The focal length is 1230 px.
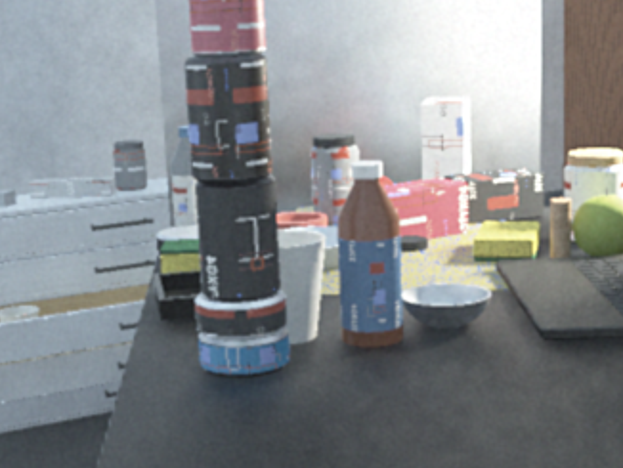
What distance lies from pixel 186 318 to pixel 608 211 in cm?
53.5

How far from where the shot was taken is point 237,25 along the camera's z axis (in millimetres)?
1073

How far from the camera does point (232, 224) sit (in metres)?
1.103

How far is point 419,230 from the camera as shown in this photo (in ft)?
5.560

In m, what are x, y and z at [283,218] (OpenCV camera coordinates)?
(-0.041, -0.022, 1.818)

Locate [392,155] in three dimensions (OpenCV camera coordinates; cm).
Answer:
(14.3, -13.8, 220.3)

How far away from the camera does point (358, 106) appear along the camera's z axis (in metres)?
2.182

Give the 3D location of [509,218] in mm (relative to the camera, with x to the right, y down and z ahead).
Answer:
(287, -22, 1819)

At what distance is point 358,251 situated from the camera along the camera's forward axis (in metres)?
1.195

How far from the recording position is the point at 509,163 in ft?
7.278

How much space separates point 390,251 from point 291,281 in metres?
0.101

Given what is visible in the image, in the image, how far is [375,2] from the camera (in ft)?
7.056

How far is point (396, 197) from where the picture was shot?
5.468 ft

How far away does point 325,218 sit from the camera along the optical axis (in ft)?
5.815
